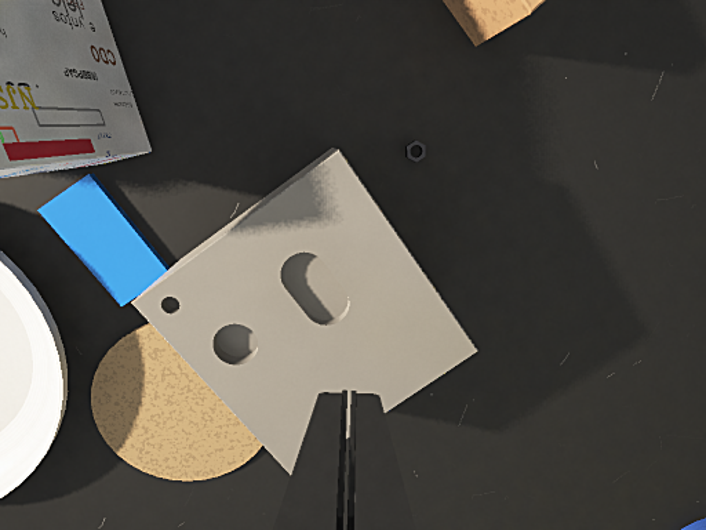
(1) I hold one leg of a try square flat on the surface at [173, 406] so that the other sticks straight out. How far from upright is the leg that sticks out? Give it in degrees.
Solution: 0
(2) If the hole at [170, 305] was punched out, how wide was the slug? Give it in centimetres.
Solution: 0.7
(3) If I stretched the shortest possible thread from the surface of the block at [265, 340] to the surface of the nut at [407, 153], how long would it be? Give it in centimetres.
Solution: 2.9
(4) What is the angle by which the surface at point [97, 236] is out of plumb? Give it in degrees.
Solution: 90
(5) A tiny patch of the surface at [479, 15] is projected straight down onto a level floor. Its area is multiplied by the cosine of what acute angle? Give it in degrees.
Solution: 90
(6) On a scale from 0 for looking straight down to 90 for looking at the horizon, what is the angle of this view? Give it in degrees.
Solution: 16
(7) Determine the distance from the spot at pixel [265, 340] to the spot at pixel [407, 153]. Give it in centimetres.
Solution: 12.0
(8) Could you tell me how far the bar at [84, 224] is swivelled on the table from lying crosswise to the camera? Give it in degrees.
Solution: 57
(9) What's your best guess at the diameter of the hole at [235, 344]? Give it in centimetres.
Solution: 1.8
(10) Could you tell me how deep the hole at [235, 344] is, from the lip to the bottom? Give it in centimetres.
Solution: 0.8
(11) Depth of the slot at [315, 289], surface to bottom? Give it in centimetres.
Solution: 0.6
